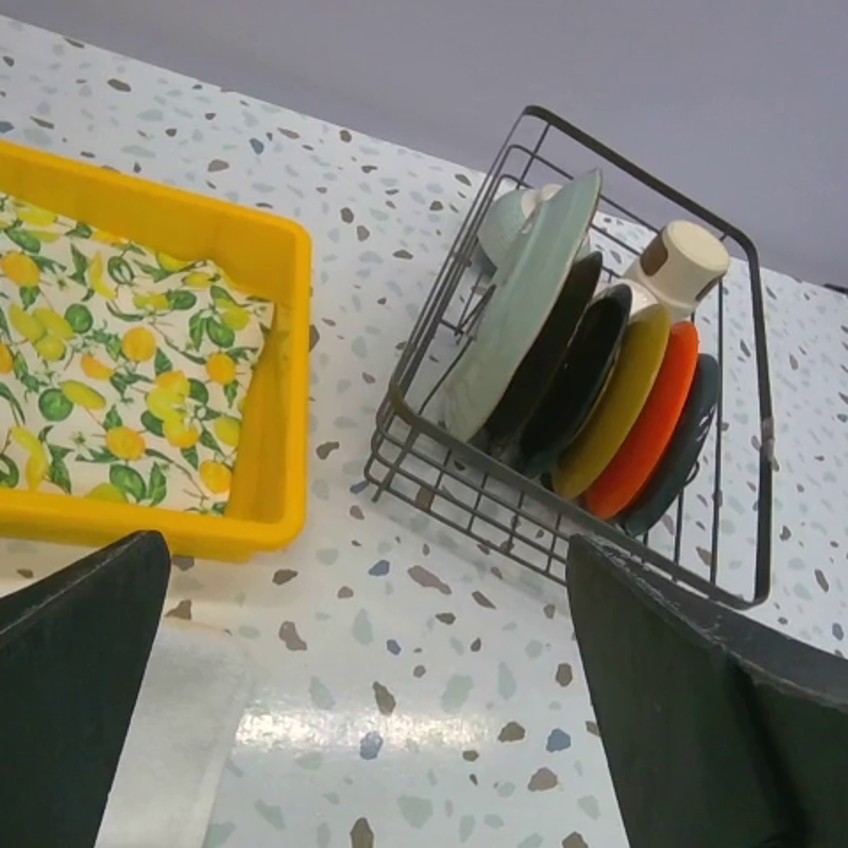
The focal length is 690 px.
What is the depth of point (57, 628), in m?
0.099
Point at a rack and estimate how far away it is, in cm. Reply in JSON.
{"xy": [712, 543], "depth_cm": 54.8}
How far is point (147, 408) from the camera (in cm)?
40.2
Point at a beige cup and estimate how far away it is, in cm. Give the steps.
Position in the image: (684, 260)
Endpoints: (652, 242), (709, 292)
Size in pixels = sqrt((709 - 652)^2 + (292 - 242)^2) = 76 px
Real size: about 6.7 cm
Distance from the camera = focal length * real size / size in pixels = 690 * 6.7 / 76 = 60.8 cm
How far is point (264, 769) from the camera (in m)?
0.345
